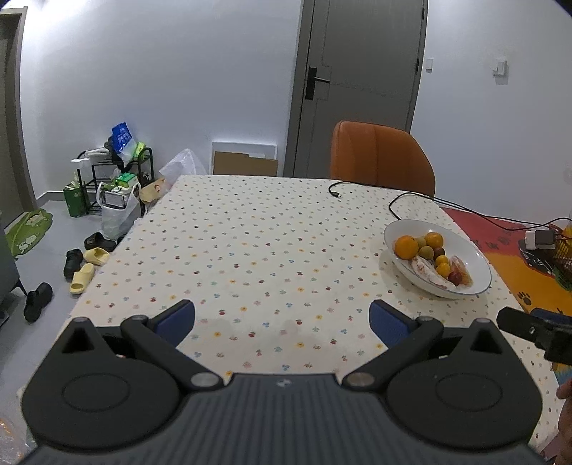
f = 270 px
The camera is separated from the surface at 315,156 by 179.6 centimetres.
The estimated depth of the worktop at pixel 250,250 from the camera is 39.7 centimetres.
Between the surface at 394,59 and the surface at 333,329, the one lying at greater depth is the surface at 394,59.
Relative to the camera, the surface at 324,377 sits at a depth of 6.0 centimetres.
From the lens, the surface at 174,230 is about 41.8 centimetres away.
